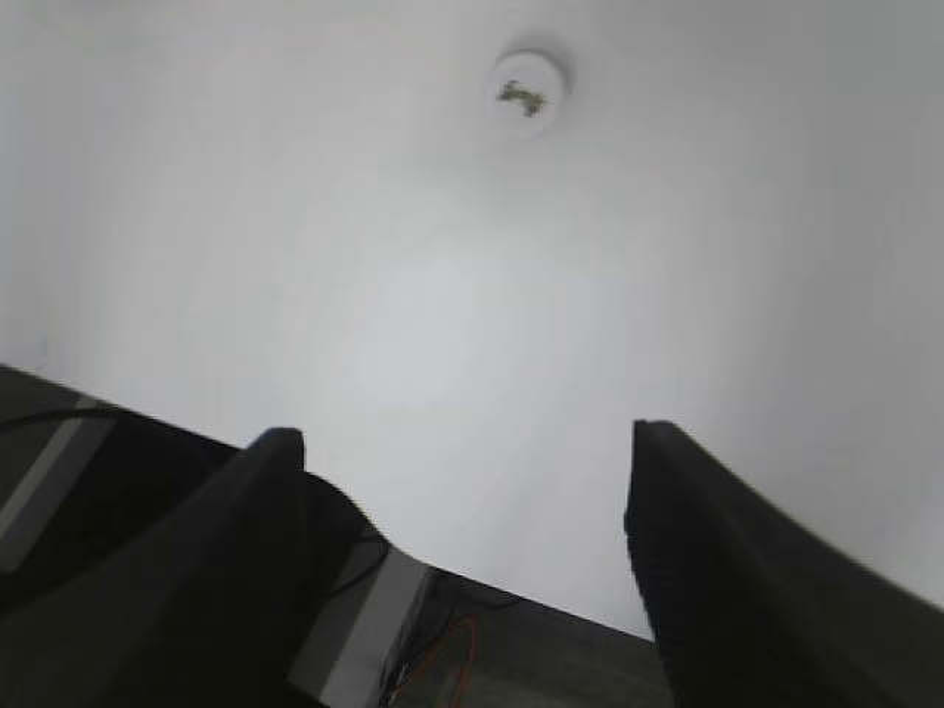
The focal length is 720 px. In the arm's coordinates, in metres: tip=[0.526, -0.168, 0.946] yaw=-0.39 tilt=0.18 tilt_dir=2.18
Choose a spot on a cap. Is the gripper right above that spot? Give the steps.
Cap: at (527, 89)
Spot straight below the gripper: (523, 255)
Offset right in the picture ≈ 0.000 m
Offset up in the picture ≈ 0.060 m
Picture right, in the arm's axes = (cos(yaw), sin(yaw)) = (cos(-0.39), sin(-0.39)) = (0.925, -0.380)
Picture up, in the arm's axes = (-sin(yaw), cos(yaw)) = (0.380, 0.925)
Move = offset right × picture right + offset up × picture up = 0.000 × (0.925, -0.380) + 0.060 × (0.380, 0.925) = (0.023, 0.056) m
Target = tip + move = (0.526, -0.168) + (0.023, 0.056) = (0.549, -0.112) m
Length of the move = √(0.023² + 0.056²) = 0.061 m
Lined up (within 0.02 m)? 0.061 ≥ 0.02, so no
